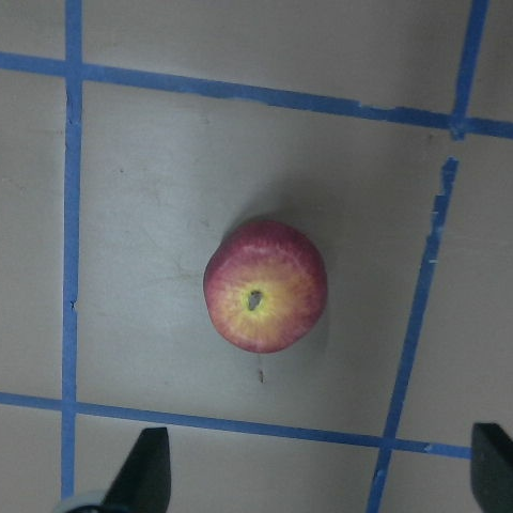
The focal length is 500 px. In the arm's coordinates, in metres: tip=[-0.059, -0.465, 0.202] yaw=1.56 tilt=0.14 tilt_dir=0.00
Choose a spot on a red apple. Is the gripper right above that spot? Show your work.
Red apple: pixel (265, 275)
Going straight down, the gripper lands at: (301, 306)
Gap right in the picture: about -0.020 m
Gap up in the picture: about 0.018 m
Picture right, in the arm's axes = (cos(yaw), sin(yaw)) = (cos(1.56), sin(1.56)) = (0.011, 1.000)
Picture up, in the arm's axes = (-sin(yaw), cos(yaw)) = (-1.000, 0.011)
Move = gap right * picture right + gap up * picture up = -0.020 * (0.011, 1.000) + 0.018 * (-1.000, 0.011) = (-0.018, -0.020) m
Goal = tip + move = (-0.059, -0.465) + (-0.018, -0.020) = (-0.077, -0.485) m
Distance to move = sqrt((-0.018)^2 + (-0.020)^2) = 0.027 m
Lined up (within 0.02 m)? 0.027 >= 0.02, so no
